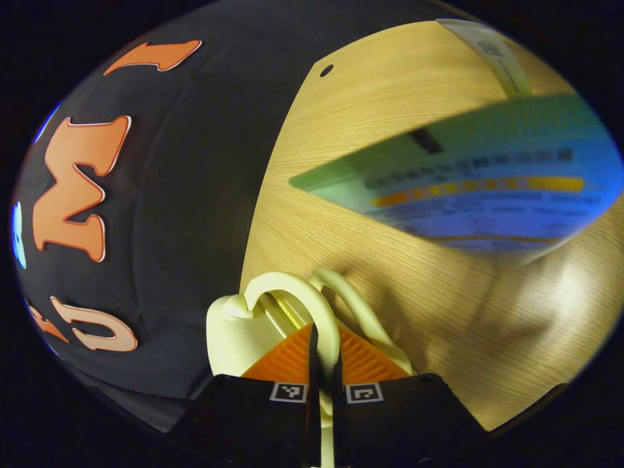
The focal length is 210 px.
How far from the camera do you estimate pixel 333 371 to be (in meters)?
0.084

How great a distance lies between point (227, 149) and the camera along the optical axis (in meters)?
0.479

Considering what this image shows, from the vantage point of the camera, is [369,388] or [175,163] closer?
[369,388]

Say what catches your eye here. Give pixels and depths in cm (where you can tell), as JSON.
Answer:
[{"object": "wooden counter", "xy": [428, 299]}, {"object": "suitcase", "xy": [236, 328], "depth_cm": 16.1}, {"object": "skin care tube", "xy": [480, 195]}]

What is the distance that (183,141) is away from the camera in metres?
0.406

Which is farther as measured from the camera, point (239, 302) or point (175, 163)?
point (175, 163)

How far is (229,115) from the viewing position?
422 millimetres

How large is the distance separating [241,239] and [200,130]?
36.9 cm

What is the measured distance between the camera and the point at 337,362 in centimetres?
9.1

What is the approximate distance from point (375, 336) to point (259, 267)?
0.401 m

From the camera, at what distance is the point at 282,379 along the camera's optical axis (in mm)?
75

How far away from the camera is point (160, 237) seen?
1.447ft

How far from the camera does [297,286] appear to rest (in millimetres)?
133

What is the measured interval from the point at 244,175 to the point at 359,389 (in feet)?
1.872

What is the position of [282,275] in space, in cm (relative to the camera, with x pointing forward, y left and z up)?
(14.4, 2.1, -3.4)

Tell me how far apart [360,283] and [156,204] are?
0.509 metres

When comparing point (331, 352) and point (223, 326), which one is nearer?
point (331, 352)

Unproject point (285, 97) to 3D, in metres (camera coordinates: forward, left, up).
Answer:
(0.482, 0.085, 0.454)
